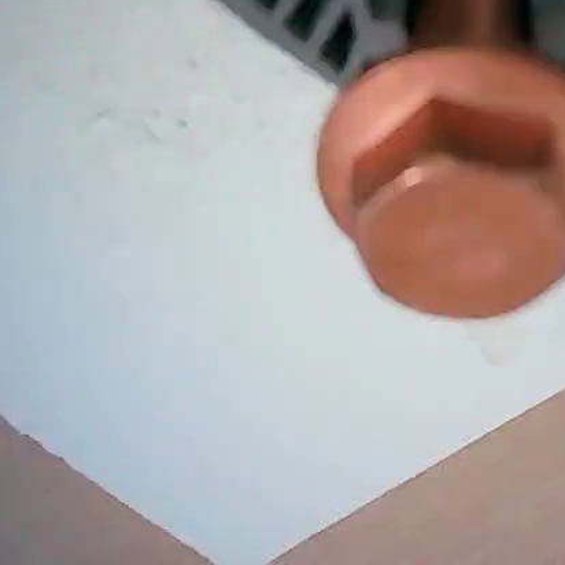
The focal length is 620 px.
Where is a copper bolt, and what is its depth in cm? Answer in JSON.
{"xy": [468, 161], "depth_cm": 6.8}
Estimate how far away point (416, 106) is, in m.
0.072
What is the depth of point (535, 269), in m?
0.073
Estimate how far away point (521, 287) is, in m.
0.074
